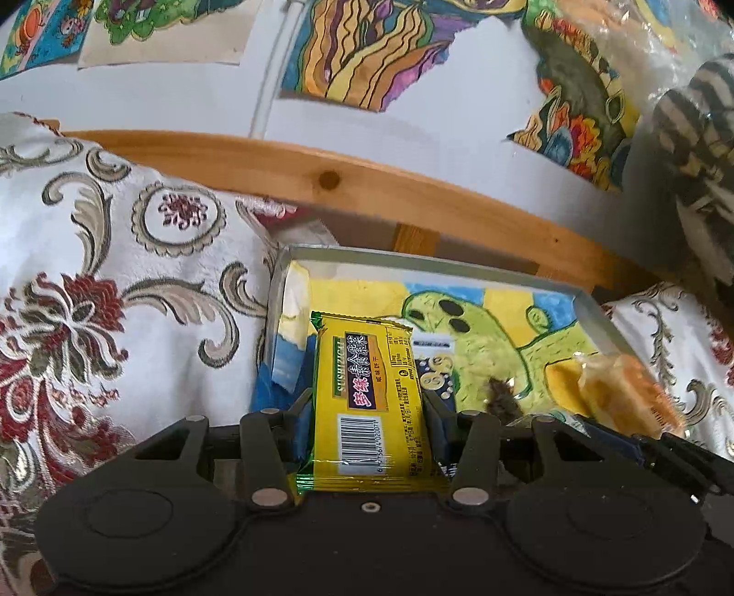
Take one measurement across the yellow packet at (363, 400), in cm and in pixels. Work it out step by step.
Physical size ≈ 4.5 cm
Opposite edges: (315, 401), (421, 400)
Size in pixels = √((421 - 315)² + (401 - 400)²) = 106 px
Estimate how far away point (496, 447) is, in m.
0.078
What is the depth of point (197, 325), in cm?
16.8
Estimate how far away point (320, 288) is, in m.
0.296
